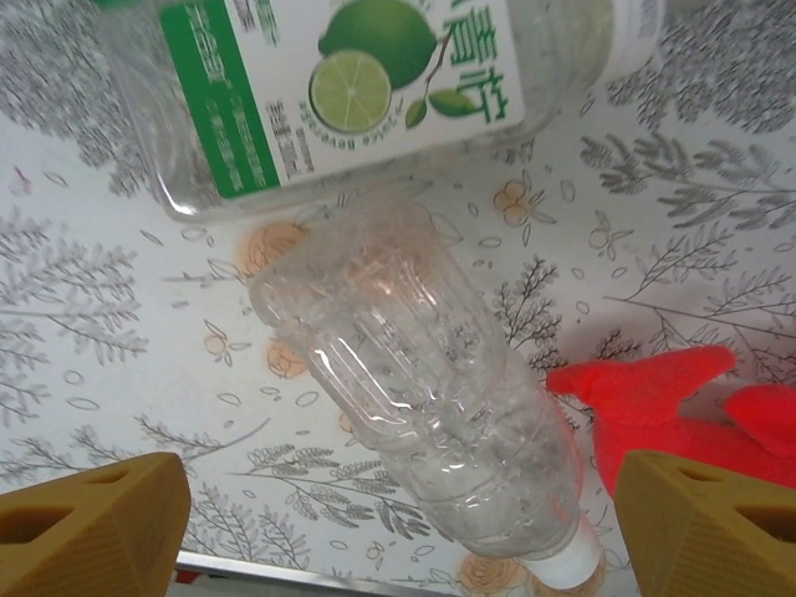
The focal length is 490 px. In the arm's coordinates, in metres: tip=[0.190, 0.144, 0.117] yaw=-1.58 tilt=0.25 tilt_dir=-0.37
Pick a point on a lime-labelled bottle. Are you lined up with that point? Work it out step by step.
Lime-labelled bottle: pixel (362, 87)
Going straight down, the gripper lands at: (386, 374)
Gap right in the picture: about -0.005 m
Gap up in the picture: about 0.081 m
Picture right, in the arm's axes = (cos(yaw), sin(yaw)) = (cos(-1.58), sin(-1.58)) = (-0.009, -1.000)
Picture up, in the arm's axes = (-sin(yaw), cos(yaw)) = (1.000, -0.009)
Move = gap right * picture right + gap up * picture up = -0.005 * (-0.009, -1.000) + 0.081 * (1.000, -0.009) = (0.081, 0.004) m
New position = tip + move = (0.190, 0.144) + (0.081, 0.004) = (0.271, 0.148) m
Distance to move = sqrt(0.081^2 + 0.004^2) = 0.081 m
Lined up (within 0.02 m)? 0.081 >= 0.02, so no
